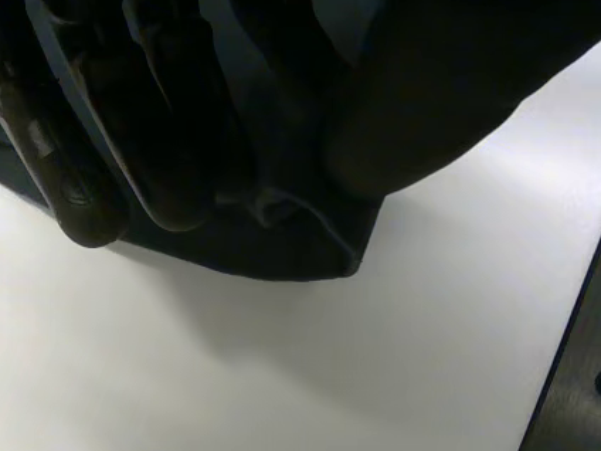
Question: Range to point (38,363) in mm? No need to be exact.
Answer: 253

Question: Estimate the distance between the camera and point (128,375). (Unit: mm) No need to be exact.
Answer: 248

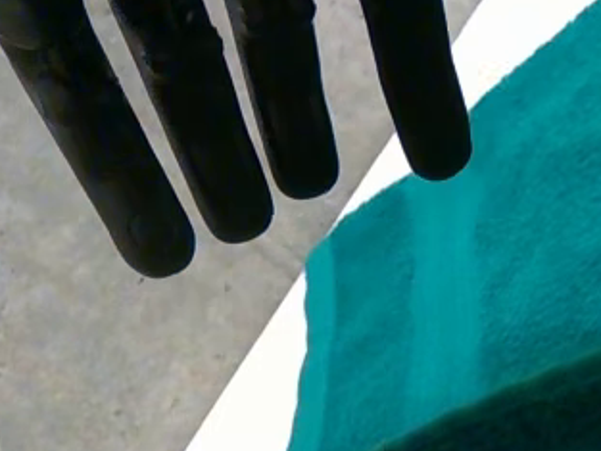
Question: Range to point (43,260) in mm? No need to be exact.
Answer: 492

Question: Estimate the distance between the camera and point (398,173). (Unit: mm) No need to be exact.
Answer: 528

